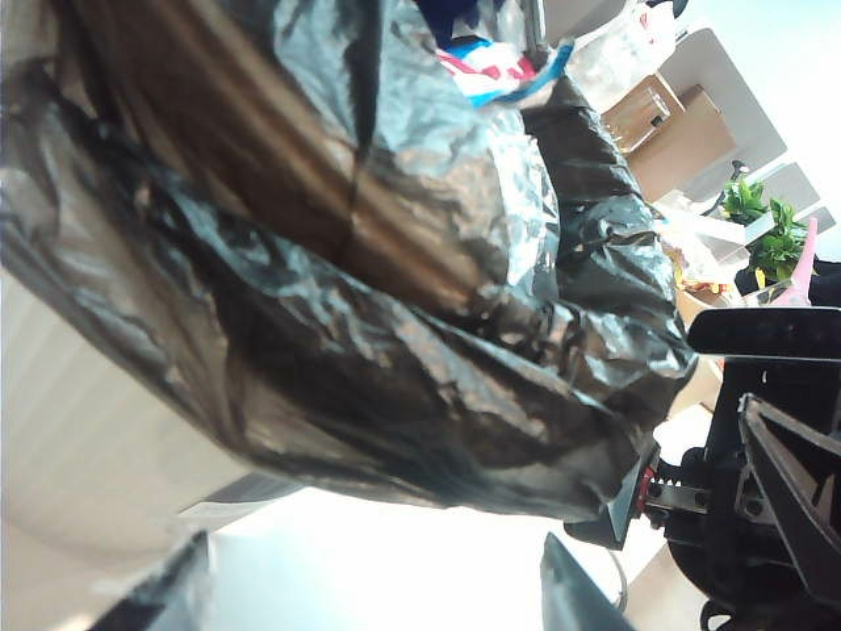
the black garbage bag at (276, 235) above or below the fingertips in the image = Above.
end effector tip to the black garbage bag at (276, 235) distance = 5.6 centimeters.
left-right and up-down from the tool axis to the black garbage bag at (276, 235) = 1.8 centimeters left, 4.1 centimeters up.
